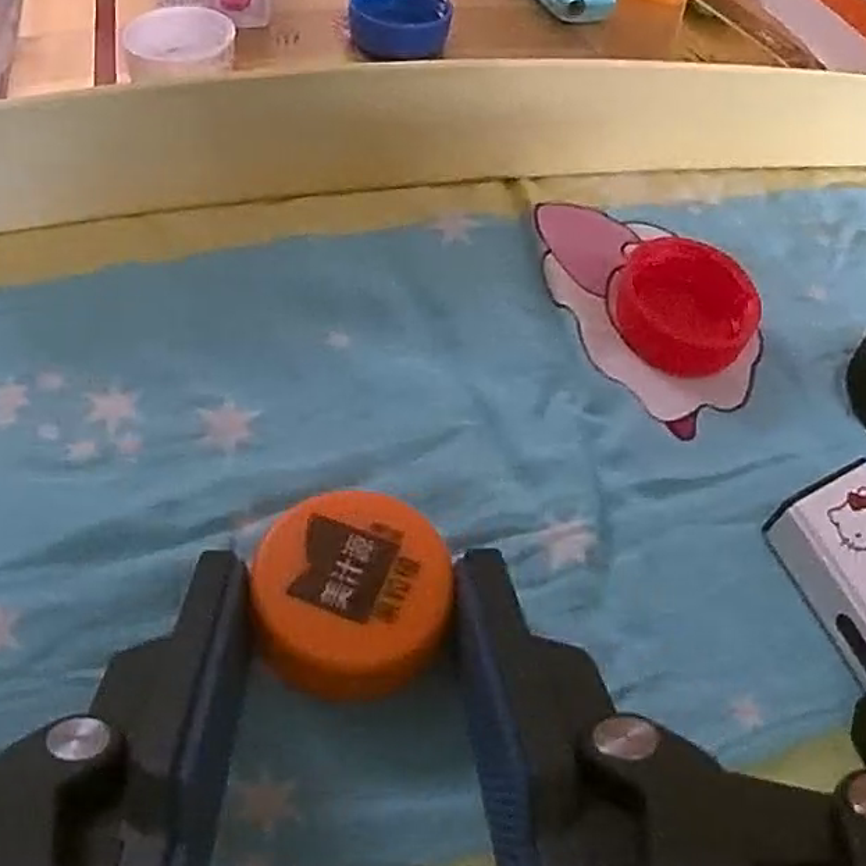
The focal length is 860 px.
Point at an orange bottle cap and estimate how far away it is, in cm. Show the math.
Pixel: (350, 578)
Opposite edges: (351, 489), (351, 698)
Size in pixels = 698 − 489 = 209 px
Physical size ≈ 3.0 cm
Depth = focal length × physical size ÷ size in pixels = 860 × 3.0 ÷ 209 = 12.3 cm
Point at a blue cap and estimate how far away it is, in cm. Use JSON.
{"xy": [398, 21], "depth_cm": 23.8}
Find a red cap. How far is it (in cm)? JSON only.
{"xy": [683, 303], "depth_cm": 17.0}
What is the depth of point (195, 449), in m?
0.144
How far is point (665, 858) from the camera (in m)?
0.061
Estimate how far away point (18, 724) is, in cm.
10.9
